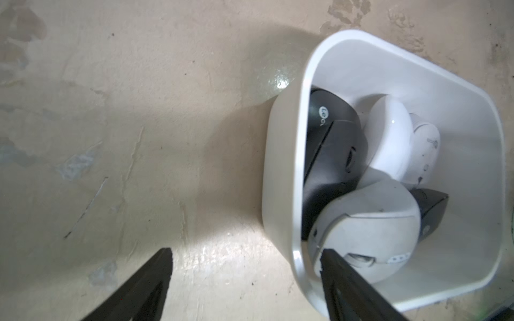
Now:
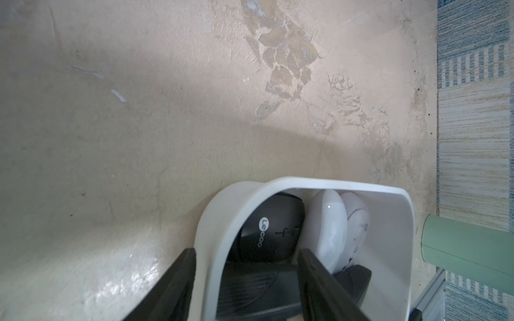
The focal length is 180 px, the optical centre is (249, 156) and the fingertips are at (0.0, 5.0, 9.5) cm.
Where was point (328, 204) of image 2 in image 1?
[392, 108]
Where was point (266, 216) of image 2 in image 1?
[324, 106]
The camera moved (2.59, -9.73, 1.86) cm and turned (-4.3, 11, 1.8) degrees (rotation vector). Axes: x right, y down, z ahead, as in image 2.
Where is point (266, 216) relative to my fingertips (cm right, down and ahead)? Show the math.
Same point in image 1: (324, 106)
Lens distortion: small
With the camera's turn undone = (324, 106) rotated by (4.3, -11, -1.8) degrees = (286, 93)
Parallax in y = 93 - 216 = -123 px
Pixels from centre = 93 - 156 = -63 px
Depth = (focal length * move down - pixels from centre * move ahead) / parallax = (180 * (-9.73) - (-63) * 1.86) / (-123) = (-1751.4 - (-117.18)) / (-123) = -1634.22 / (-123) = 13.3 cm
Right of the camera ~ 1.2 cm
Down from the camera ~ 4.2 cm
Offset = (right, down, depth) - fingertips = (1.2, 4.2, 13.3) - (0.0, 5.0, 9.5) = (1.2, -0.8, 3.8) cm
If I closed now, would that point be between the fingertips? no
